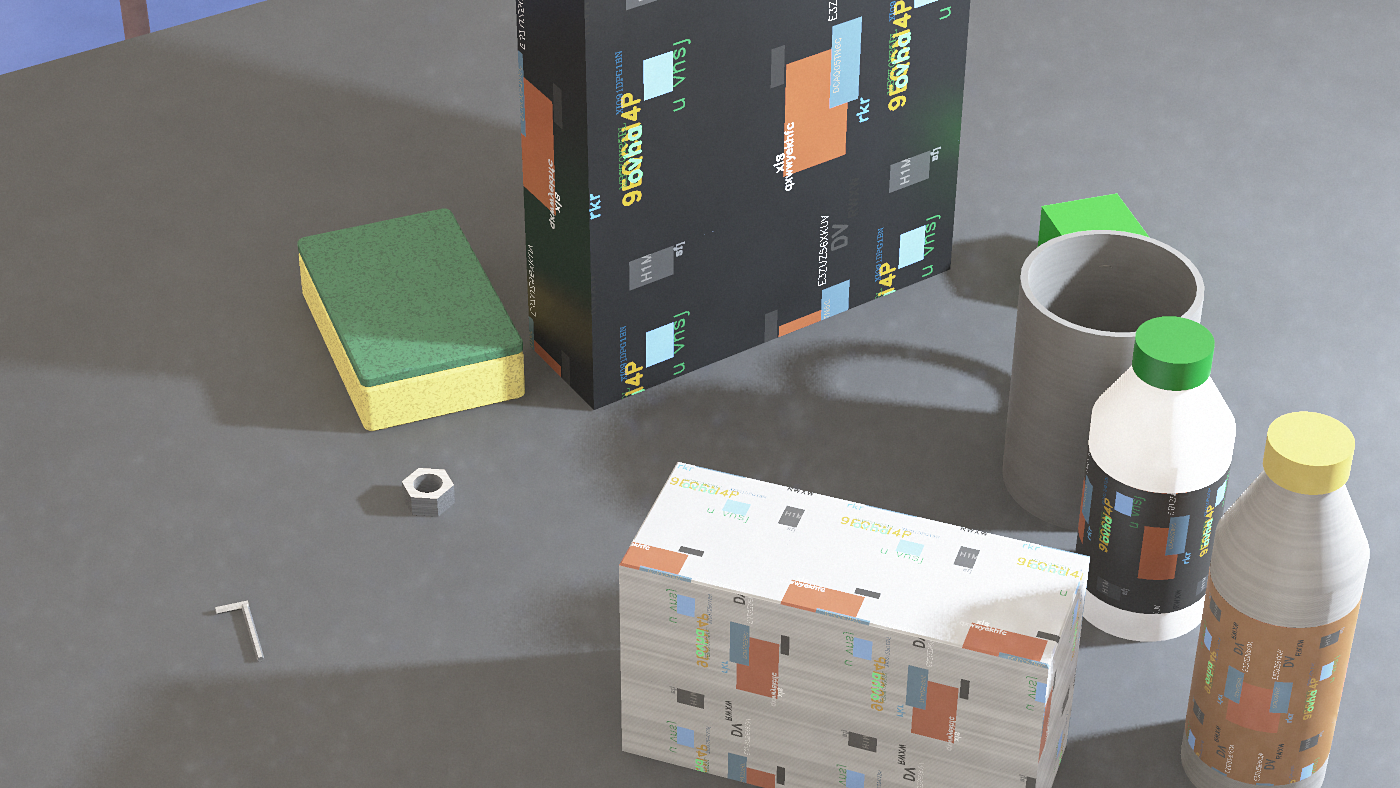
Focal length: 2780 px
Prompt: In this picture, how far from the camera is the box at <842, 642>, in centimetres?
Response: About 99.0 cm

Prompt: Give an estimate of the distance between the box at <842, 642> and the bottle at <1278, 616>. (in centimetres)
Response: About 15.4 cm

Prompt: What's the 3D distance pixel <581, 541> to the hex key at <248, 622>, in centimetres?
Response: About 14.2 cm

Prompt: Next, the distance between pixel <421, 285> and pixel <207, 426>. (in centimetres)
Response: About 11.5 cm

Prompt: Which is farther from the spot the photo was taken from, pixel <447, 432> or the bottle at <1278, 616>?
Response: Pixel <447, 432>

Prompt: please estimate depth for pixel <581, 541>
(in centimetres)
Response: About 116.0 cm

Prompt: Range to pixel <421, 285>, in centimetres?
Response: About 125.0 cm

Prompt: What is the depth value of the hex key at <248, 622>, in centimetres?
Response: About 111.6 cm

